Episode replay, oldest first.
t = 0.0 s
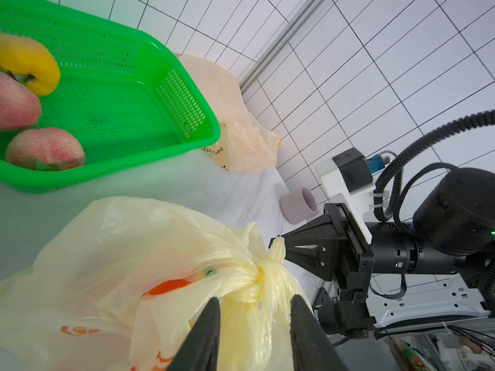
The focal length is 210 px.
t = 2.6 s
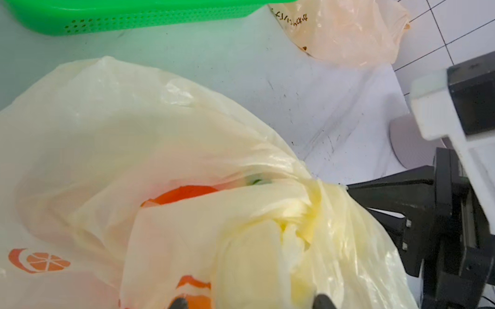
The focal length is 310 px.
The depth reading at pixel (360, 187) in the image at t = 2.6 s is 246 millimetres.
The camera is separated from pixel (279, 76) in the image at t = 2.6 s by 474 millimetres.
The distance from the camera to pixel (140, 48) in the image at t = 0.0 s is 450 millimetres.
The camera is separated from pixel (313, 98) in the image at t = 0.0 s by 745 millimetres.
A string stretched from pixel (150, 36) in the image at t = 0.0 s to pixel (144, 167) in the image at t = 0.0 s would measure 274 millimetres.
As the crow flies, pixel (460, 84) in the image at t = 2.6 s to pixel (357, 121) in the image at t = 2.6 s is 405 millimetres.
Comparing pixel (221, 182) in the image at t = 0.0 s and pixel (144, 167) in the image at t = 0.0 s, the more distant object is pixel (221, 182) in the image at t = 0.0 s.
